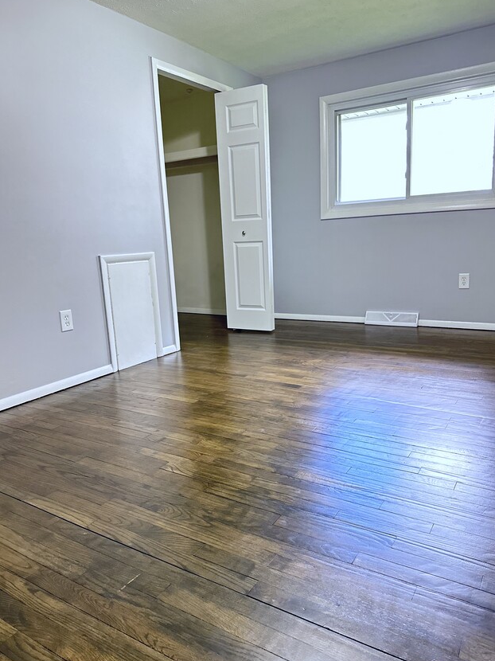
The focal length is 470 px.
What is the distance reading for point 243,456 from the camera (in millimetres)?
1801

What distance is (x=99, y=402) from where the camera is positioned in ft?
8.31

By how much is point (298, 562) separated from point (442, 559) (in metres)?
0.37

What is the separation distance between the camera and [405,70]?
380cm

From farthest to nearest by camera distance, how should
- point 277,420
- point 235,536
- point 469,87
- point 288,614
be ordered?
1. point 469,87
2. point 277,420
3. point 235,536
4. point 288,614

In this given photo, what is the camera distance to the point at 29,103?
2480 millimetres

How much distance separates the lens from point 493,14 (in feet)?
10.7

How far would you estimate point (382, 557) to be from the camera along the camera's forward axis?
1.22 meters

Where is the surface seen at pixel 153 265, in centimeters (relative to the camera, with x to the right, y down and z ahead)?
(-66, -46, 332)

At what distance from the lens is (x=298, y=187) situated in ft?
14.6

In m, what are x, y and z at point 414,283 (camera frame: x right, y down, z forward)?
(1.42, -0.40, 4.03)

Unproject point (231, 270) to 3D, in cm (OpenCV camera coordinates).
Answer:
(-14, -53, 415)

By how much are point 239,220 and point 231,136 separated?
2.22 feet

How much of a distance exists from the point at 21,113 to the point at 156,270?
1264 millimetres

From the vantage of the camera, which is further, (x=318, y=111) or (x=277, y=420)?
(x=318, y=111)

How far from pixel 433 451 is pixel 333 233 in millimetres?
2885

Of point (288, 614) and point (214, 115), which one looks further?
point (214, 115)

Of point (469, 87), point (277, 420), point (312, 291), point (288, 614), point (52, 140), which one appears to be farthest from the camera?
point (312, 291)

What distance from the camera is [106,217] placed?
2.97 metres

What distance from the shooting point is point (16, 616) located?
3.50ft

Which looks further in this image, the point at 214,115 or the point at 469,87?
the point at 214,115

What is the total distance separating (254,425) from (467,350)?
186cm

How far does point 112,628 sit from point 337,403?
59.4 inches
